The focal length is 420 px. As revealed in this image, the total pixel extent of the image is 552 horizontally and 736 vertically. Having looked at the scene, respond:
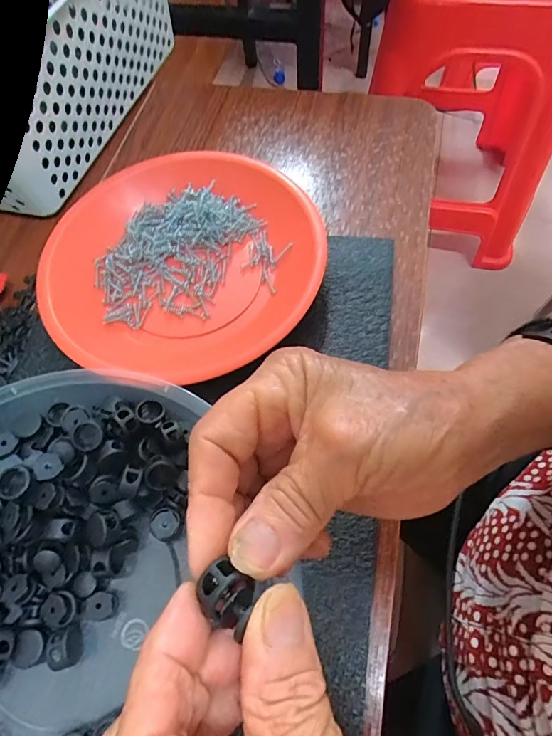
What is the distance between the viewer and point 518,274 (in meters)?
0.93

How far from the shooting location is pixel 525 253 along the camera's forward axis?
0.92m

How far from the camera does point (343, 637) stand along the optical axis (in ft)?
0.69

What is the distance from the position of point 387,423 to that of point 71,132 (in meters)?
0.36

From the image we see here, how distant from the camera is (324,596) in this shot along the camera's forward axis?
22.0 centimetres

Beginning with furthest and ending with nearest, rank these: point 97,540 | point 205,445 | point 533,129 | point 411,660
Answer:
point 533,129 → point 411,660 → point 97,540 → point 205,445

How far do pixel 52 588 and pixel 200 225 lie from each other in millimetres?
248

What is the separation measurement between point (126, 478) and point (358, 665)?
14.8 cm

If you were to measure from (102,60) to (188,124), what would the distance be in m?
0.08

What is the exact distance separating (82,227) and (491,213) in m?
0.77

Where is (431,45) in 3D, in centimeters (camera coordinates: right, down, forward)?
(21.8, -45.3, 59.5)

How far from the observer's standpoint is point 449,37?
564 millimetres

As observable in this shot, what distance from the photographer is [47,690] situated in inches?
8.27

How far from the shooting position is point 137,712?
103 mm

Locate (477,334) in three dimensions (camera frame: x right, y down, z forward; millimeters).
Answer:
(425, -71, 893)

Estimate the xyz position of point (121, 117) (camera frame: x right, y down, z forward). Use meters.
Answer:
(-0.146, -0.237, 0.401)

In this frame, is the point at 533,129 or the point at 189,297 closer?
the point at 189,297

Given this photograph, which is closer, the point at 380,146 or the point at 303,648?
the point at 303,648

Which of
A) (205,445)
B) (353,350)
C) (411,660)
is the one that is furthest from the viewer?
(411,660)

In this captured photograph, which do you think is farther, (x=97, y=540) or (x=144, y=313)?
(x=144, y=313)

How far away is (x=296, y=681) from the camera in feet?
0.38

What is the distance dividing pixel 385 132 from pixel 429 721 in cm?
51.8

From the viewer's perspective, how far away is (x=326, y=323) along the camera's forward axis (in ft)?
0.95
